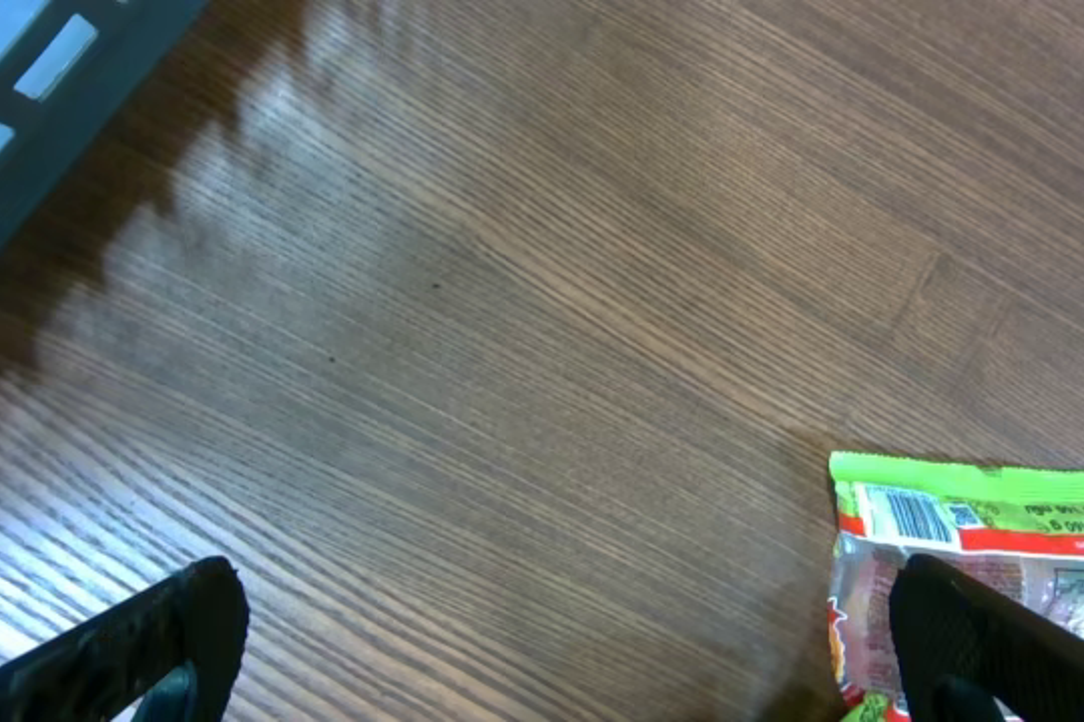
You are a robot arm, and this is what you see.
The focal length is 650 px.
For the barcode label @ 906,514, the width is 0.020 meters.
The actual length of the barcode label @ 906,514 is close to 0.033 meters.
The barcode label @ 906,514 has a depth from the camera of 0.255 meters.
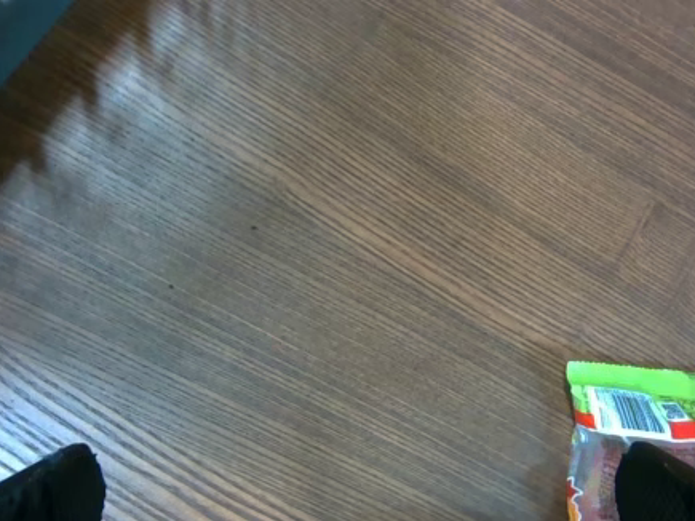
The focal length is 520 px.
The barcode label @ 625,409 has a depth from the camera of 0.254 meters.
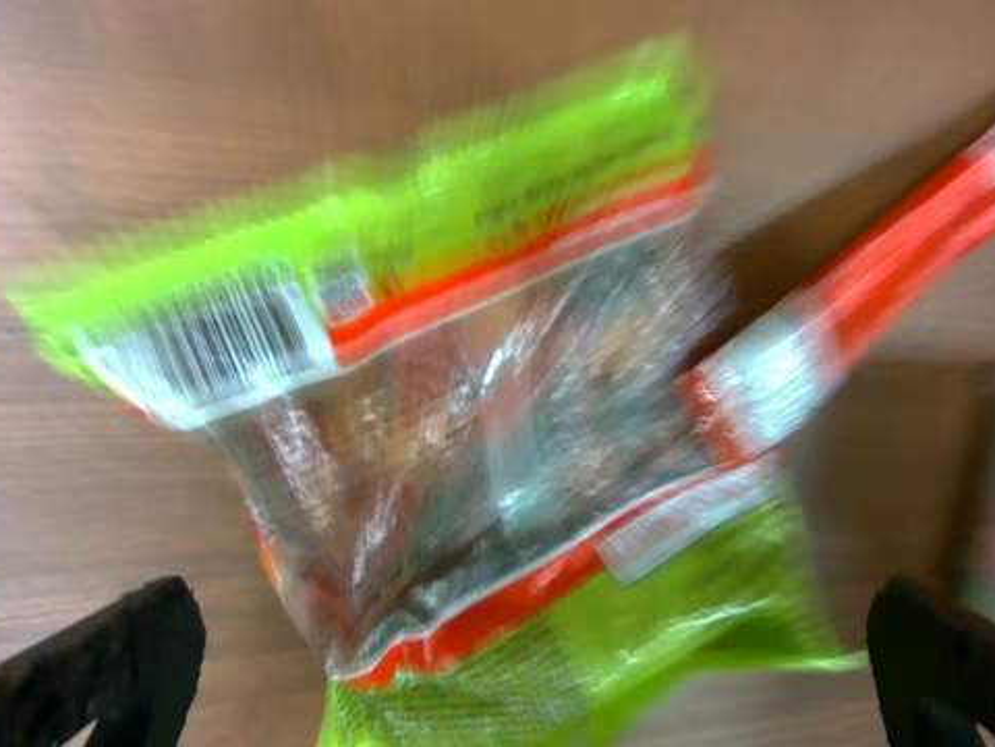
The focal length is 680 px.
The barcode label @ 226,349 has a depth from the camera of 0.120 meters.
